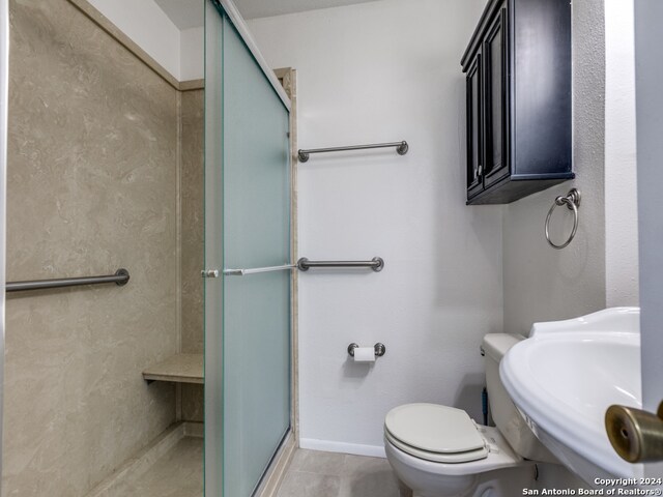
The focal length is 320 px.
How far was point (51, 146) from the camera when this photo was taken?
3.98 feet

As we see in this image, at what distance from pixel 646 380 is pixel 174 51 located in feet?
7.99

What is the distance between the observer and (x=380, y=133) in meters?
1.69

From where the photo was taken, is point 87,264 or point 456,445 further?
point 87,264

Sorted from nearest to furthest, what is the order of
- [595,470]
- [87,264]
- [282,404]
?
[595,470] < [87,264] < [282,404]

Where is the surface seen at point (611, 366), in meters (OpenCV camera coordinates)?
(0.66, 0.28, 0.75)

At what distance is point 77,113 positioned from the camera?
1314 millimetres

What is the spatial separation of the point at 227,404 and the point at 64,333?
0.78 meters

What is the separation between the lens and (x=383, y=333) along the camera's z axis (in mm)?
1680

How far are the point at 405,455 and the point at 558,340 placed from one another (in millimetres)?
674

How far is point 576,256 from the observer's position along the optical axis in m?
1.01

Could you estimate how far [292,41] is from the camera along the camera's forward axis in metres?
1.77

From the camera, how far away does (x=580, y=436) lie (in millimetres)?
365

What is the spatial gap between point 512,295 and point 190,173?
1926mm

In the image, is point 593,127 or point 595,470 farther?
point 593,127

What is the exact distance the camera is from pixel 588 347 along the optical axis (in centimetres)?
77

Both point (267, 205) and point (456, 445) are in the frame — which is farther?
point (267, 205)

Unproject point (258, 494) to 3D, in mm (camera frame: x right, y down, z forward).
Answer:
(-293, 988, 1272)

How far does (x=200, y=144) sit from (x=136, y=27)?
0.63 m

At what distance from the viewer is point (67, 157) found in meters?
1.28

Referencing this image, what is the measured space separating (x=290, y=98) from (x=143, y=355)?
1590mm

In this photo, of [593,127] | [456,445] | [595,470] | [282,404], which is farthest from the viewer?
[282,404]

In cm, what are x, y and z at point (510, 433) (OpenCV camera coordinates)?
(64, 66, 113)
